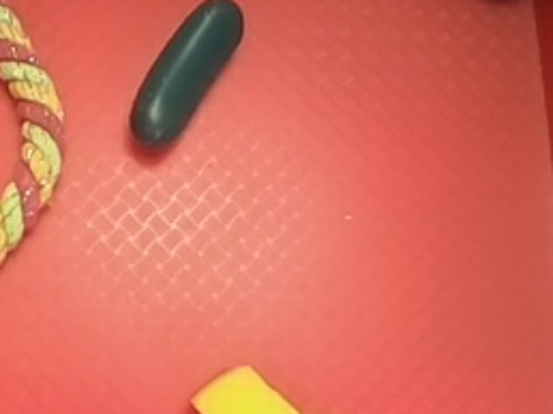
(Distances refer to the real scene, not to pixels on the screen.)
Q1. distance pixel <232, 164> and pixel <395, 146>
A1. 0.073 metres

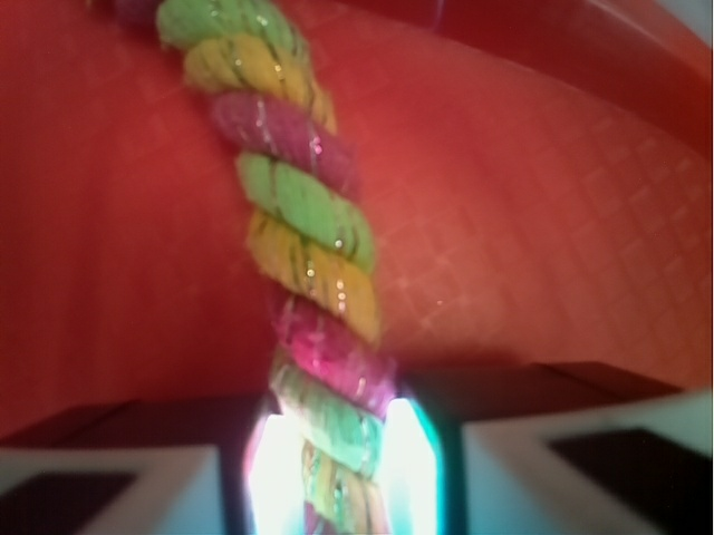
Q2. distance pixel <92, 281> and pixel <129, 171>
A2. 0.021 metres

